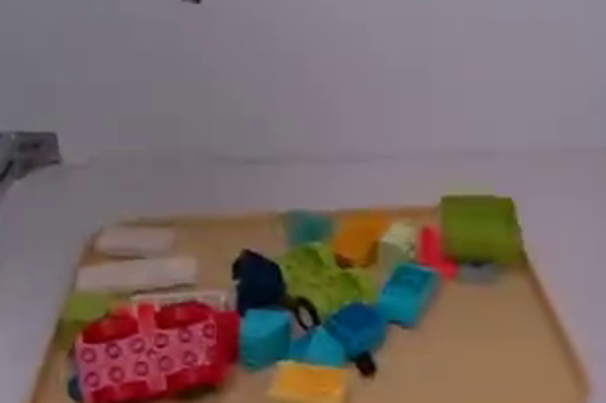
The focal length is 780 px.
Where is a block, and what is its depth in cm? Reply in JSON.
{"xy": [305, 394], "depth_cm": 50.0}
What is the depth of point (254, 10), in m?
0.759
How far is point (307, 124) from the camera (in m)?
0.824
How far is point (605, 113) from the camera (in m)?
0.829
